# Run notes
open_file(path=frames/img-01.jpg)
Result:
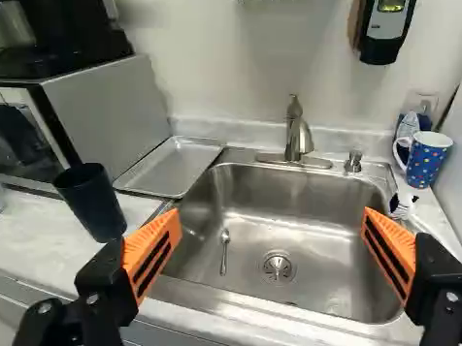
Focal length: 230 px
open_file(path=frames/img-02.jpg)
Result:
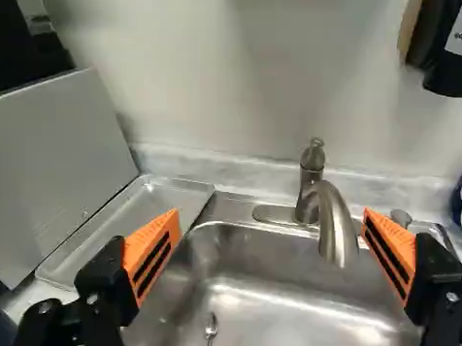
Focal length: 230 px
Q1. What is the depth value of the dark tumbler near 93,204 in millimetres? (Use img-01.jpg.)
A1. 517

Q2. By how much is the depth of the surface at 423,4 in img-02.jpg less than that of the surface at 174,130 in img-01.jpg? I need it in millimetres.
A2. 652

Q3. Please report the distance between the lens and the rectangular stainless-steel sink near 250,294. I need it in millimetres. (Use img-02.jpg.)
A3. 619

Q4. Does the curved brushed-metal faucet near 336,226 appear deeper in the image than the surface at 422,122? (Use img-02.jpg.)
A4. no

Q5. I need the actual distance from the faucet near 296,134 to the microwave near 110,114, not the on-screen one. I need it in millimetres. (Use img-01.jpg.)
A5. 506

